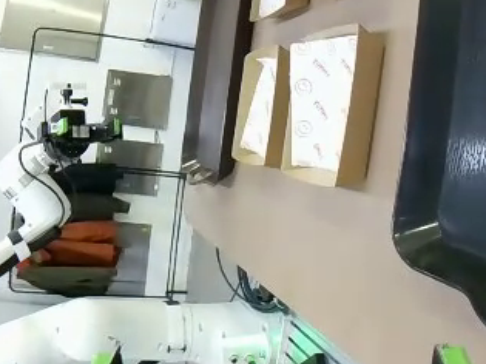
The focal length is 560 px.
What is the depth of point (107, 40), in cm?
388.2
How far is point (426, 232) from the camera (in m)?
0.378
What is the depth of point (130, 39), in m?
3.939
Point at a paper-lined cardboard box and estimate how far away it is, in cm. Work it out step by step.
Position in the image: (261, 108)
Endpoints: (256, 163), (269, 49)
Span in pixels = sqrt((269 - 256)**2 + (163 - 49)**2) = 115 px
Real span ~ 15.1 cm
Distance = focal length * real span / span in pixels = 560 * 15.1 / 115 = 73.5 cm
